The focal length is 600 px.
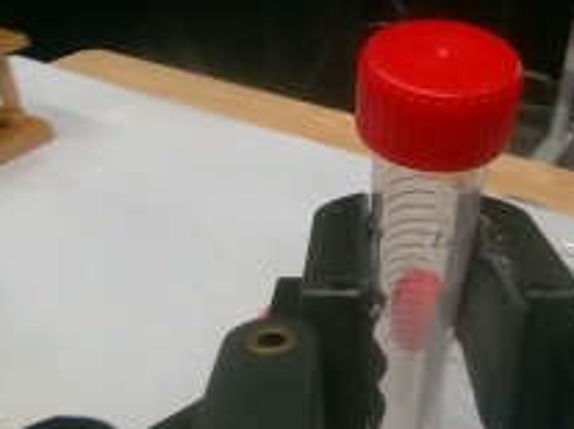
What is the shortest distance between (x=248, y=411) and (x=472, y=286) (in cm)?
4.3

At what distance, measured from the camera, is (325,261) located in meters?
0.08

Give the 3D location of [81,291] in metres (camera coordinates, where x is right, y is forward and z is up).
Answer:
(-0.114, 0.354, -0.044)

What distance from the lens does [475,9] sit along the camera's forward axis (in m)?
1.74

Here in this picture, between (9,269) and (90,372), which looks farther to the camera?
(9,269)

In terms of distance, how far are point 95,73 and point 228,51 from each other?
111.7 centimetres

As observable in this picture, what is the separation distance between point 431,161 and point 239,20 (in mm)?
1711

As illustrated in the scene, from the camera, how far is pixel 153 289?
351 millimetres

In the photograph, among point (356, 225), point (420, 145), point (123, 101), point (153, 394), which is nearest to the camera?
point (420, 145)

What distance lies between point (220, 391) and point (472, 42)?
0.04m

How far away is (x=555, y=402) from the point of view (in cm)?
7.4

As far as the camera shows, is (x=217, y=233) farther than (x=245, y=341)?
Yes

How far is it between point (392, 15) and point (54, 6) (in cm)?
97.4

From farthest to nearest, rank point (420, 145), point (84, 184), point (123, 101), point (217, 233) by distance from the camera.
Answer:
point (123, 101), point (84, 184), point (217, 233), point (420, 145)

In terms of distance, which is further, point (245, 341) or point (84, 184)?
point (84, 184)

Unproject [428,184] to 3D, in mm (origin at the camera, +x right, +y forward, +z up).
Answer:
(16, 66, 3)

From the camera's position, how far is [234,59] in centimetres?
176.3

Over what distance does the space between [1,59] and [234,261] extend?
249 millimetres

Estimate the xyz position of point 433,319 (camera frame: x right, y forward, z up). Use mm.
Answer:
(21, 84, -15)

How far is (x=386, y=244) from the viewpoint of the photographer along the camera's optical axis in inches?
3.01

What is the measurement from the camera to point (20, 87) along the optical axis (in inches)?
23.75

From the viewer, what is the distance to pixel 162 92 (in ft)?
2.08

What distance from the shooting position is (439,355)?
0.09 m
